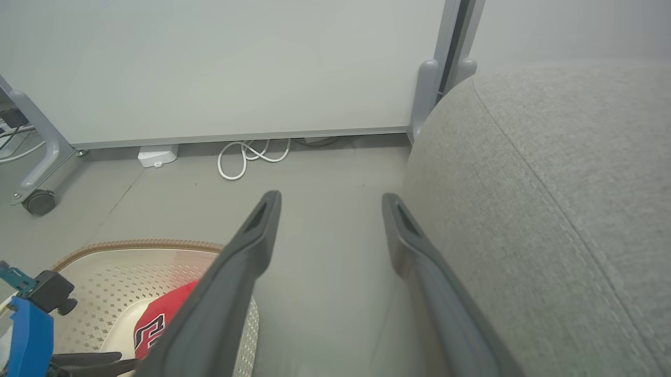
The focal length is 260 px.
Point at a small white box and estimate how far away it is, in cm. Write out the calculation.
Location: (157, 155)
Endpoints: (137, 157), (176, 155)
Apparent span = sqrt((176 - 137)^2 + (157 - 155)^2) = 39 px
Real span ≈ 10.1 cm
Distance from the camera = focal length * real span / apparent span = 260 * 10.1 / 39 = 67.3 cm
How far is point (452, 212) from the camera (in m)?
0.216
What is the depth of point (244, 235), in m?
0.083
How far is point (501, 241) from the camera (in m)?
0.160
